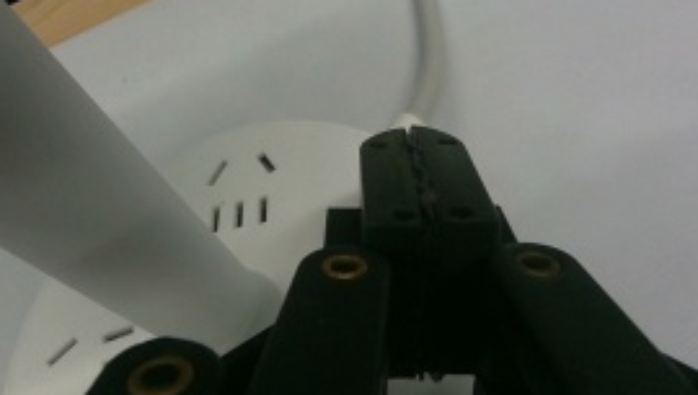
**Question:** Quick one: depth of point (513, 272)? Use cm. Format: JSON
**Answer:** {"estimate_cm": 7.2}

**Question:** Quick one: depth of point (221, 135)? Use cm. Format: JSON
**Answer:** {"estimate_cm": 15.5}

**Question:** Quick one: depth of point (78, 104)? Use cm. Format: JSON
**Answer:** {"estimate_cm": 7.1}

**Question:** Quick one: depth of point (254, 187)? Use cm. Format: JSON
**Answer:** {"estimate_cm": 14.2}

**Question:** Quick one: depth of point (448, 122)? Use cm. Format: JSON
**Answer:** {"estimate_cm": 17.7}

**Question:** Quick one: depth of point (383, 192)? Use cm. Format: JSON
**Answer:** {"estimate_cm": 8.5}

